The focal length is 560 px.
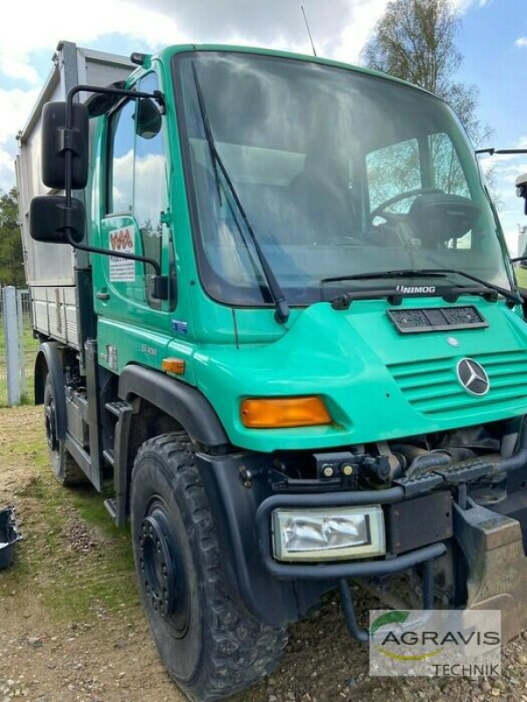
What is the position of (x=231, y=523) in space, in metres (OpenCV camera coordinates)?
(-0.11, 0.59, 1.90)

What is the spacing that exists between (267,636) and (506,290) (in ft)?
6.24

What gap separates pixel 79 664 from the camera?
276 cm

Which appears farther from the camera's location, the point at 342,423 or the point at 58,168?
the point at 58,168

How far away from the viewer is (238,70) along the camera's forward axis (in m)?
2.49

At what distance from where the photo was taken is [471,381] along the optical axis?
2.16m

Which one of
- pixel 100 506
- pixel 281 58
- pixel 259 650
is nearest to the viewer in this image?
pixel 259 650

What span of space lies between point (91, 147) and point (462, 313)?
2.43 m

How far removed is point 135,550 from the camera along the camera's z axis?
9.11ft

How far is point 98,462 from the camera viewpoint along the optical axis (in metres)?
3.57

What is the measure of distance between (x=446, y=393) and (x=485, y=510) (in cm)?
45

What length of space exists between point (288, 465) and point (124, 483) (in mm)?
1290

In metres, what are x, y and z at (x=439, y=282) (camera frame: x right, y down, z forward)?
(0.79, -0.31, 2.53)

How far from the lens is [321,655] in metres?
2.71

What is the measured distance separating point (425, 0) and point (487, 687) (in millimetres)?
16047

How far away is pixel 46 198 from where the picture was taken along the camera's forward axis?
2.36m

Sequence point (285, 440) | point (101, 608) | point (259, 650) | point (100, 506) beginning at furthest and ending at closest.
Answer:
point (100, 506)
point (101, 608)
point (259, 650)
point (285, 440)

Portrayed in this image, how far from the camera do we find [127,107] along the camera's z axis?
9.76ft

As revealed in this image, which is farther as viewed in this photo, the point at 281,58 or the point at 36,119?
the point at 36,119

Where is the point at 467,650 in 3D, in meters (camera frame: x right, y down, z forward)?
(0.75, 1.11, 2.07)

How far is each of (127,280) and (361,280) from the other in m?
1.28

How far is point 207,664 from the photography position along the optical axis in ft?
7.11

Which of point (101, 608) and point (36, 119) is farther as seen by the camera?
point (36, 119)
